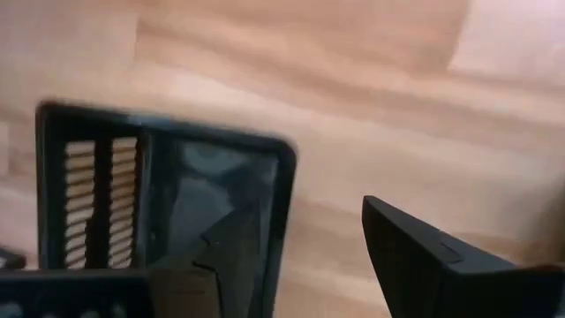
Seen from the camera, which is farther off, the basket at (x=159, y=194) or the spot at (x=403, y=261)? The basket at (x=159, y=194) is deeper.
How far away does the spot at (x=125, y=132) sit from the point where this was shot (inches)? I'd estimate 6.2 in.
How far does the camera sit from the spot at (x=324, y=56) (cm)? It's 14.8 cm away.
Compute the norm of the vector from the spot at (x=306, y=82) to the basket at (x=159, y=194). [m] It's about 0.114 m.
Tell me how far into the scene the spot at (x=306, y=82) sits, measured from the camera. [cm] Looks like 15.2 cm.
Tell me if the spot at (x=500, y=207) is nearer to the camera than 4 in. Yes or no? No.
